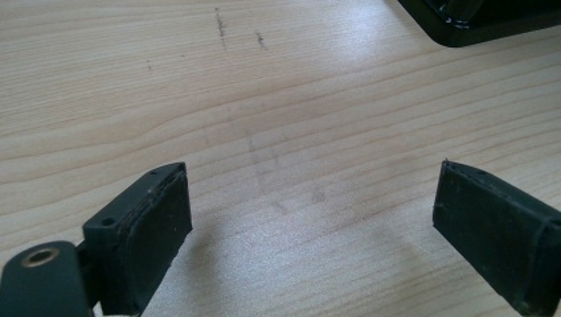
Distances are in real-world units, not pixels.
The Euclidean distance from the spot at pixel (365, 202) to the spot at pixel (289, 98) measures 6.3 cm.
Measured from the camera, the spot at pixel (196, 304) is 9.8 cm away.
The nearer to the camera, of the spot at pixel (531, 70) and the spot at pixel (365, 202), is the spot at pixel (365, 202).
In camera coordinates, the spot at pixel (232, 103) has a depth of 14.3 cm.
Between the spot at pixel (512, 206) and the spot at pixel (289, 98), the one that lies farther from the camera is the spot at pixel (289, 98).
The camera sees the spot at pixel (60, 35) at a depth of 17.0 cm.
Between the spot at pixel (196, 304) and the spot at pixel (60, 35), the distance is 17.6 cm.
